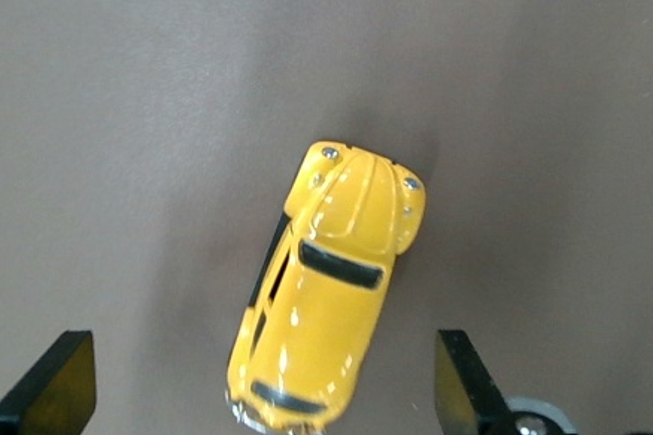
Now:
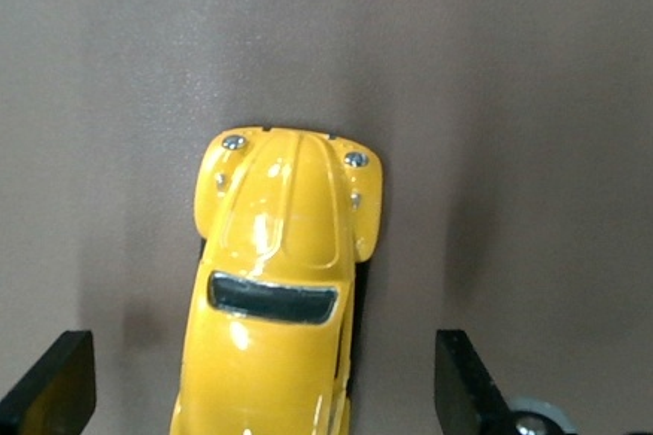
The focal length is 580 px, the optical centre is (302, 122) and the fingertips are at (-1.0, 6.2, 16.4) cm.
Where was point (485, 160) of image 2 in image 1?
[504, 198]
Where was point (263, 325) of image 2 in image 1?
[332, 283]
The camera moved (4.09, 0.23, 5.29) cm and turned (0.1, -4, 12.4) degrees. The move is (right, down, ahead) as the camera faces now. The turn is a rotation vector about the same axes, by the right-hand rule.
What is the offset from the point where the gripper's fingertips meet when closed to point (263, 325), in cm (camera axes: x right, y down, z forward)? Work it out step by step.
Same point in image 1: (332, 283)
Lens distortion: small
Corrected for the turn = (332, 283) rotated by (-0.1, 4, -12.4) degrees = (407, 271)
Shift in x = 407 - 263 = 144 px
Pixels from centre = 407 - 302 = 105 px
Depth = (focal length * move right - pixels from centre * move ahead) / shift = (580 * 4.09 - 105 * 5.29) / 144 = (2372.2 - 555.45) / 144 = 1816.75 / 144 = 12.6 cm
Right of the camera = (x - centre x) * depth / focal length = (263 - 302) * 12.6 / 580 = -0.8 cm
Down from the camera = (y - centre y) * depth / focal length = (325 - 122) * 12.6 / 580 = 4.4 cm
From the fingertips = (right, down, depth) - fingertips = (-0.8, 4.4, 12.6) - (-1.0, 6.2, 16.4) = (0.2, -1.8, -3.8) cm
Would closing now pinch that exact spot? no
